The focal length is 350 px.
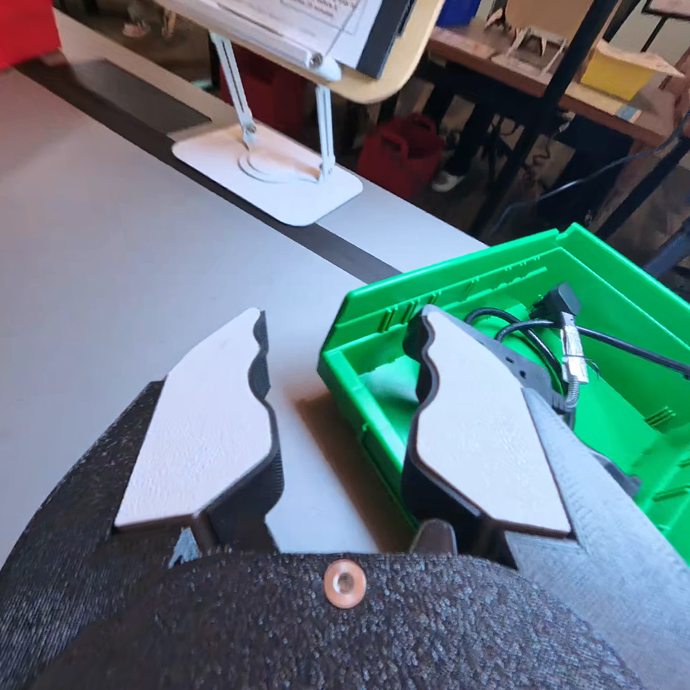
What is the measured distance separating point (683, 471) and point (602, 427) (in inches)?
3.16

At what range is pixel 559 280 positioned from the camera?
14.88 inches

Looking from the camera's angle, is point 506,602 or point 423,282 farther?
point 423,282

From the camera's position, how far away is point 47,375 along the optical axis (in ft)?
0.852

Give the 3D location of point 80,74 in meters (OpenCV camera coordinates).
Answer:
(-0.411, -0.421, 0.539)

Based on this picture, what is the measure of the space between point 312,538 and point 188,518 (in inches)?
7.67

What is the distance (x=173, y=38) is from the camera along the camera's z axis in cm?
266.8

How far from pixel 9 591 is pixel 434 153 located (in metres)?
2.042

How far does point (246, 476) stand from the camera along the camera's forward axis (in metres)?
0.069

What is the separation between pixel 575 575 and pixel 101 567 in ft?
0.239

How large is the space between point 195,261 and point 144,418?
0.313 m

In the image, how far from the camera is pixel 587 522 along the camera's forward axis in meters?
0.062

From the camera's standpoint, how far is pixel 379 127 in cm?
183.5

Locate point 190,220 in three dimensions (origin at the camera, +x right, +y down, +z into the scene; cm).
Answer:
(-17.3, -13.9, 39.2)

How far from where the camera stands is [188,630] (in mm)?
46

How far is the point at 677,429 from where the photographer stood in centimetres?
32.5

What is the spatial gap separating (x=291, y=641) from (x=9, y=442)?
0.280 metres

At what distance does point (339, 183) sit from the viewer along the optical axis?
495 millimetres

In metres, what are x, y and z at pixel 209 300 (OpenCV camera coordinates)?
(-0.128, -0.043, 0.331)
